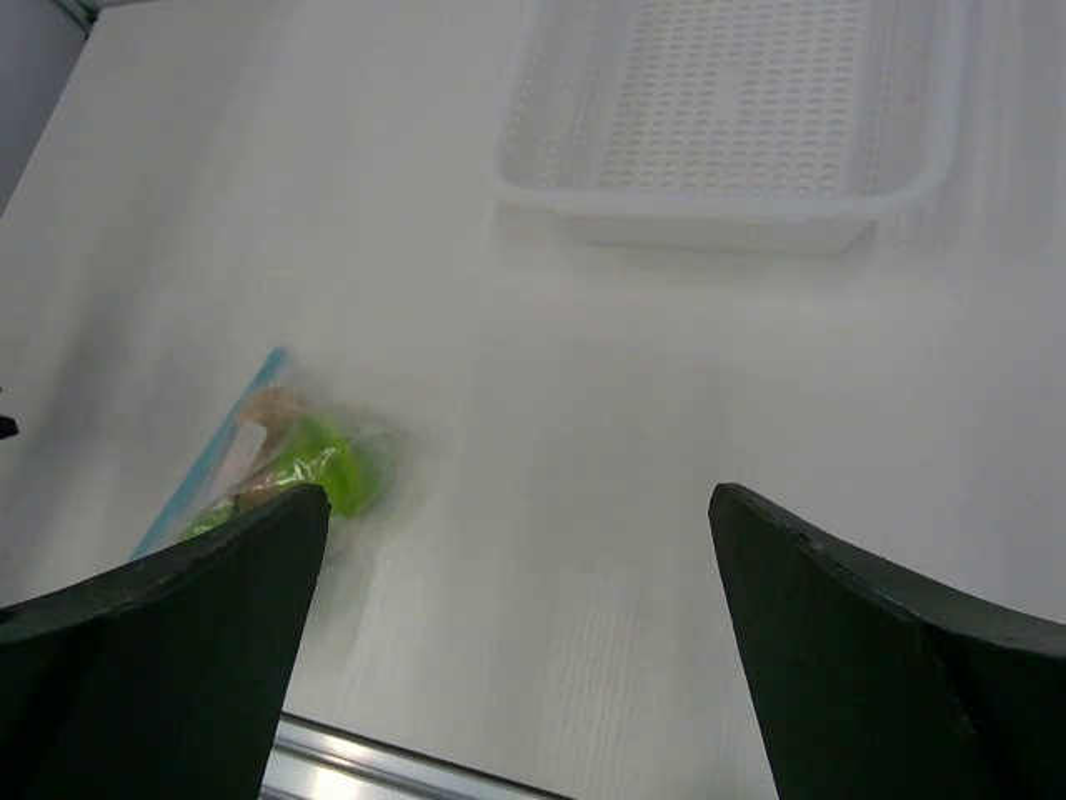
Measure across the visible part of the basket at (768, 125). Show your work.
Actual size: about 25.6 cm
Edges: (500, 126), (955, 126)
Size in pixels = 955 - 500 = 455 px
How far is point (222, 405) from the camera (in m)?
0.540
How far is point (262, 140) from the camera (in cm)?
63.7
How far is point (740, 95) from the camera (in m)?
0.490
